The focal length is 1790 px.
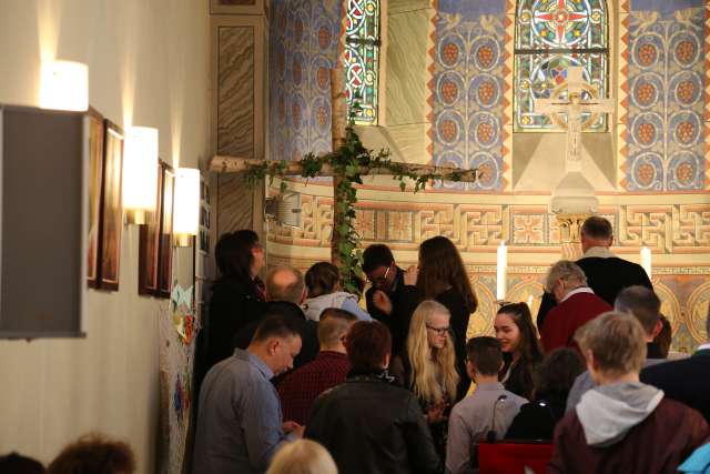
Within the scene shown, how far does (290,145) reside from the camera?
1682 cm

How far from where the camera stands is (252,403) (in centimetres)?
730

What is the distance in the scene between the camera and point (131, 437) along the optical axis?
821cm

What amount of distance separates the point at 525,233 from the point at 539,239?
18cm

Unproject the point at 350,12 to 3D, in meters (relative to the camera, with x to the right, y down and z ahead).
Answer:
(-0.05, -2.42, 19.34)

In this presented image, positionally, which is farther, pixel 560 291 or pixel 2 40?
pixel 560 291

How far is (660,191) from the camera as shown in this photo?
1949 centimetres

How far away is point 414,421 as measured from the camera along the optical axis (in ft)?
21.1

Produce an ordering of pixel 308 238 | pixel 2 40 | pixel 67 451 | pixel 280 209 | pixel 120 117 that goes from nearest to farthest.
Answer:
pixel 67 451 → pixel 2 40 → pixel 120 117 → pixel 280 209 → pixel 308 238

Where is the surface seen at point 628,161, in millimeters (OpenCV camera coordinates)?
(3001, -828, 19690)

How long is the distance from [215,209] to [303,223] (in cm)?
361

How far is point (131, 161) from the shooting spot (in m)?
7.42

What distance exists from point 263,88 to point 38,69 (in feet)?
27.6

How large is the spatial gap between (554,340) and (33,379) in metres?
3.80

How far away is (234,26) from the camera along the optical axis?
13920mm

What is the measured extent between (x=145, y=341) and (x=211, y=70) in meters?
5.32

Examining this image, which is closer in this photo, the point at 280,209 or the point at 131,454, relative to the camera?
the point at 131,454

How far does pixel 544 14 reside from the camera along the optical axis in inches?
805

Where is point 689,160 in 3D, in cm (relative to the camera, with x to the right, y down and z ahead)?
(365, -83, 1956)

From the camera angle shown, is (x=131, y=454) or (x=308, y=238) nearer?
(x=131, y=454)

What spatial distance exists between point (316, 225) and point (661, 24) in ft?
15.9

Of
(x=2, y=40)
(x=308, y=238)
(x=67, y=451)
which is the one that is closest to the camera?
(x=67, y=451)

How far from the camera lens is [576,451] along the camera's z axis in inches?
202
